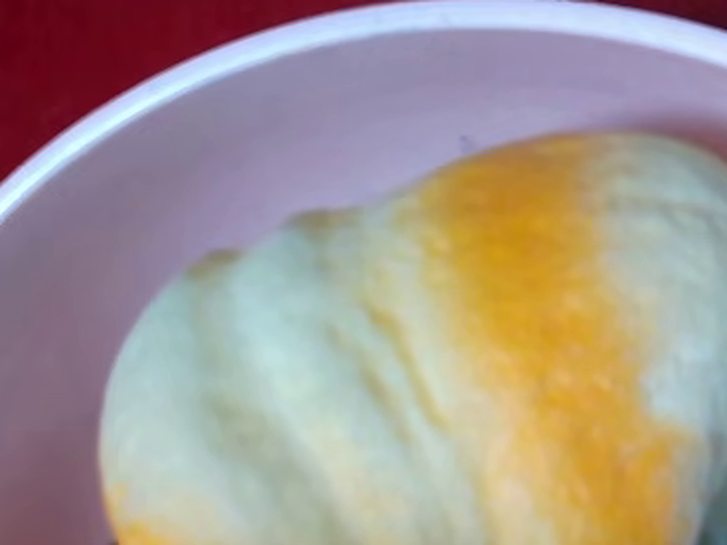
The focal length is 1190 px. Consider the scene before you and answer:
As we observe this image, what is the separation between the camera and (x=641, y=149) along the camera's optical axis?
4.52 inches

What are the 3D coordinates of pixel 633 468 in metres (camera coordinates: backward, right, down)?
(-0.092, 0.021, 0.015)

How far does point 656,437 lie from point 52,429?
86mm

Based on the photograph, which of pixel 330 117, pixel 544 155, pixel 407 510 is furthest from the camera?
pixel 330 117

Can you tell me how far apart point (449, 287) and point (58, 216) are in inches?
2.14

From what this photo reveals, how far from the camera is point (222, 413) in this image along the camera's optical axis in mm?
97

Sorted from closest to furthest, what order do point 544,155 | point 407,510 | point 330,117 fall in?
point 407,510 → point 544,155 → point 330,117

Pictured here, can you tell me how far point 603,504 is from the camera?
0.091m

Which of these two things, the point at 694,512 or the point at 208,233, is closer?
the point at 694,512

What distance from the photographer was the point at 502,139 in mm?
147

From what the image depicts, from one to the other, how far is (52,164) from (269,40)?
0.089ft

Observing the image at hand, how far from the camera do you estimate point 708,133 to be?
13.3 centimetres

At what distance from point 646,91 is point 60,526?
0.093 meters

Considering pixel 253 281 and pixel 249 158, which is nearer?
pixel 253 281

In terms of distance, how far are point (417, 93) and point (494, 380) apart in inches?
2.11

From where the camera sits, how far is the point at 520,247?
0.339ft

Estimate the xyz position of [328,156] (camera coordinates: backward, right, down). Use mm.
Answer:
(-150, -4, -14)

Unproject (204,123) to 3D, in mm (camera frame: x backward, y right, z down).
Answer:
(-135, -18, -17)

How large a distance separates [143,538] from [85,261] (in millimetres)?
56

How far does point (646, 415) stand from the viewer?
95 millimetres

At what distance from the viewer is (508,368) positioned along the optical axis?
9.5 cm

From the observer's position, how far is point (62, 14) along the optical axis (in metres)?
0.206

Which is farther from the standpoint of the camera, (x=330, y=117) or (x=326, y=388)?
(x=330, y=117)
